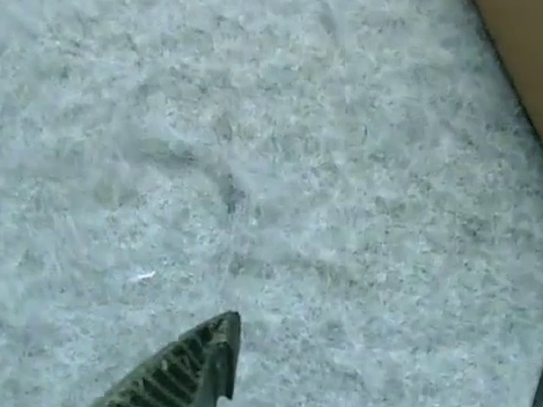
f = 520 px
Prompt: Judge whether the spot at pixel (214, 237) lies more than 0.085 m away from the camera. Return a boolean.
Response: true

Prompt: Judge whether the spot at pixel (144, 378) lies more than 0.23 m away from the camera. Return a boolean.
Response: false

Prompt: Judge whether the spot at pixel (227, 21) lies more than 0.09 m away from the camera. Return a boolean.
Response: true

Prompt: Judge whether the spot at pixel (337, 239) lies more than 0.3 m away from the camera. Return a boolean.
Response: false

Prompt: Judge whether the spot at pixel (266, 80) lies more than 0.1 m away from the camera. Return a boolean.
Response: true

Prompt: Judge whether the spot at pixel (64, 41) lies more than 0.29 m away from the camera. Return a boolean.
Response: false

